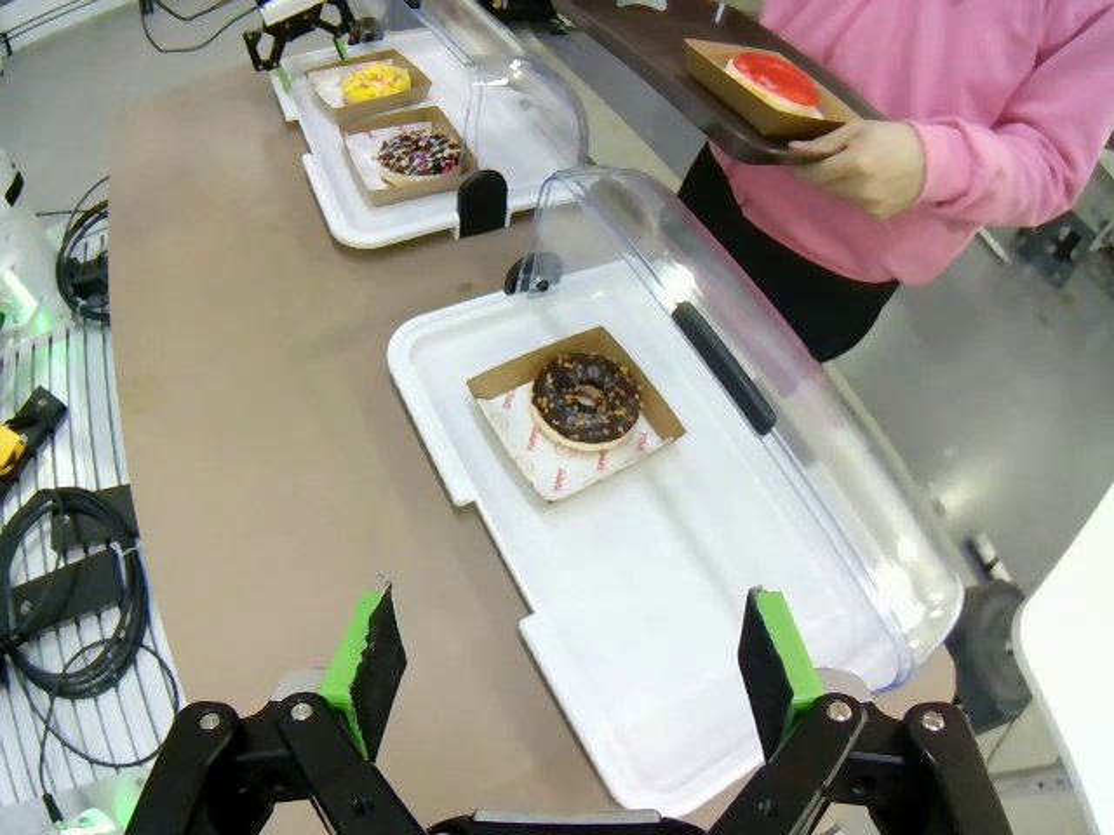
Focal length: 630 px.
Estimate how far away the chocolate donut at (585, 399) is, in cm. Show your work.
Real size ≈ 9.1 cm
Edges: (531, 401), (639, 401)
Apparent size = 639 − 531 = 108 px
Distance = focal length × real size / apparent size = 630 × 9.1 / 108 = 53.1 cm
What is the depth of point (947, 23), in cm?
44.5
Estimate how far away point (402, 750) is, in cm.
39.3
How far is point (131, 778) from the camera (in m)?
0.437
